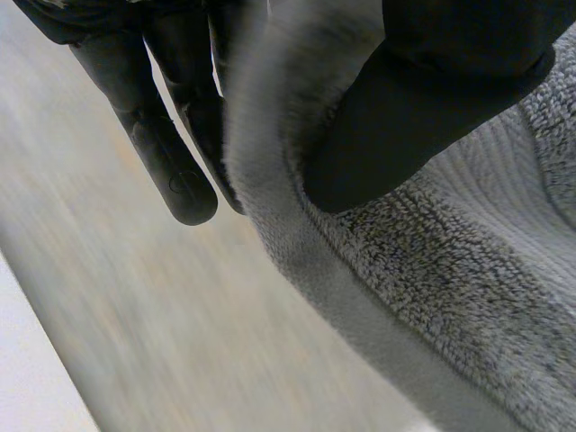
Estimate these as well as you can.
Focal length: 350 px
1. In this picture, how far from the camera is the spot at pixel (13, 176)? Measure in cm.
51.8 cm
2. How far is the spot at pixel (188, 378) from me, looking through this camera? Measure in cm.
52.0 cm
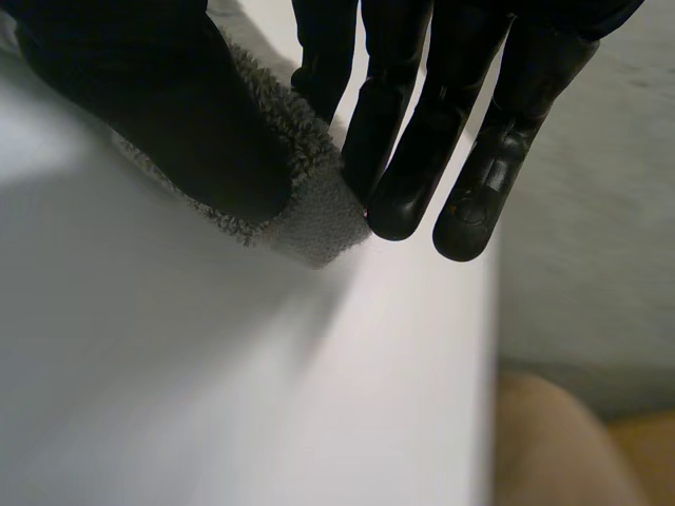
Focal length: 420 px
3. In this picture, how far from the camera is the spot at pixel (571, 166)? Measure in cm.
59.6 cm
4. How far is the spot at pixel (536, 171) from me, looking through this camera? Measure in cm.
62.0 cm
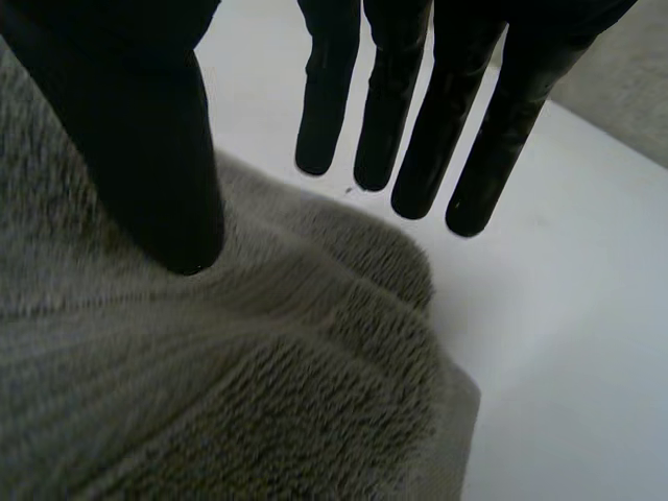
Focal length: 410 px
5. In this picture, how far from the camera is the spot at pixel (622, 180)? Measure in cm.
42.3 cm
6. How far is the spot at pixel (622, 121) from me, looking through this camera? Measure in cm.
52.5 cm
